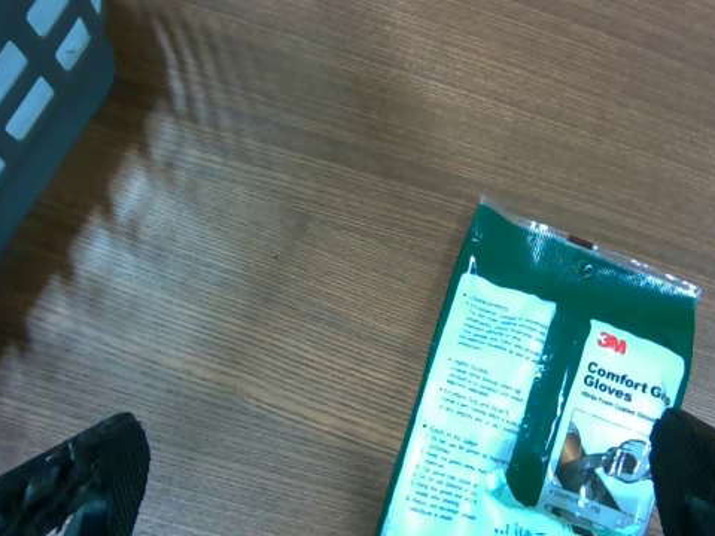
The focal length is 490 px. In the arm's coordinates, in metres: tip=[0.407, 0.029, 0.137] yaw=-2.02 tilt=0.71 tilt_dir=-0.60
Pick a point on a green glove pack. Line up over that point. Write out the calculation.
Green glove pack: at (556, 377)
Going straight down, the gripper lands at: (360, 408)
Error right in the picture ~ 0.095 m
Error up in the picture ~ 0.016 m
Picture right, in the arm's axes = (cos(yaw), sin(yaw)) = (cos(-2.02), sin(-2.02)) = (-0.434, -0.901)
Picture up, in the arm's axes = (-sin(yaw), cos(yaw)) = (0.901, -0.434)
Move = error right * picture right + error up * picture up = 0.095 * (-0.434, -0.901) + 0.016 * (0.901, -0.434) = (-0.027, -0.093) m
Goal = tip + move = (0.407, 0.029) + (-0.027, -0.093) = (0.380, -0.064) m
Length of the move = sqrt((-0.027)**2 + (-0.093)**2) = 0.097 m
Lined up to begin with (within 0.02 m)? 0.097 >= 0.02, so no
